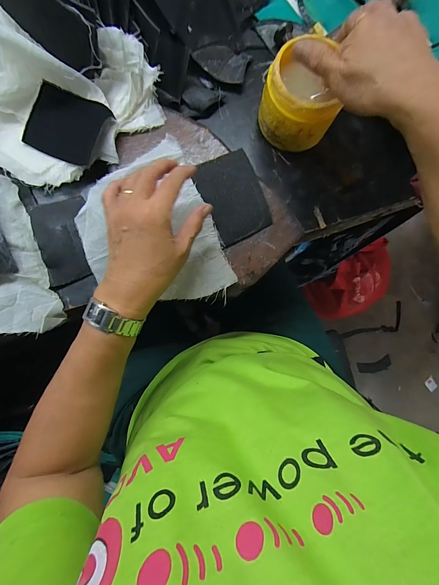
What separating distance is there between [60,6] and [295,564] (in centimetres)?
47.4

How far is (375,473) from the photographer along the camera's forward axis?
0.596 feet

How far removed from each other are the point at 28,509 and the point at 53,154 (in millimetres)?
376

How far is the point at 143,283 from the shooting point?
25.8 centimetres

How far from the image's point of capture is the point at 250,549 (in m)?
0.16

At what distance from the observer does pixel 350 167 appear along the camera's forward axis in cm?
39.8

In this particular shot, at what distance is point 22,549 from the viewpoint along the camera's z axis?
0.21 meters

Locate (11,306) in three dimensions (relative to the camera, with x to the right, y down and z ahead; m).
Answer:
(-0.259, 0.018, 0.352)

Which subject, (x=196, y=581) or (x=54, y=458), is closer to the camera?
(x=196, y=581)

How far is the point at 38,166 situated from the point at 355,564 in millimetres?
467

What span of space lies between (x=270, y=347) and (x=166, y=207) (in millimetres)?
249

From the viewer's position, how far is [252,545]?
0.541 feet

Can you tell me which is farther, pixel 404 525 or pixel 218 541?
pixel 218 541

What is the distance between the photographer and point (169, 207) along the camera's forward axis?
0.860 feet

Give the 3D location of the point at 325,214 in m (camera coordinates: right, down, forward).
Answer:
(0.145, -0.107, 0.386)

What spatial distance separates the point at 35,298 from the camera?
0.35m

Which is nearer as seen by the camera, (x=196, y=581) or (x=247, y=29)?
(x=196, y=581)

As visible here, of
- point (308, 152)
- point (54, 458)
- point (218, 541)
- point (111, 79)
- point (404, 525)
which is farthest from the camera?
point (308, 152)

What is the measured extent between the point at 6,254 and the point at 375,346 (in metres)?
1.21

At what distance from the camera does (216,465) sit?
218 millimetres

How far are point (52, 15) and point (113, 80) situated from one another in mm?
74

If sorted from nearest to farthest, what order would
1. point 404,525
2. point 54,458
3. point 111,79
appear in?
point 404,525 → point 54,458 → point 111,79

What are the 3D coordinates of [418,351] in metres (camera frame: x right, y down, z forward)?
(0.742, 0.219, 1.055)
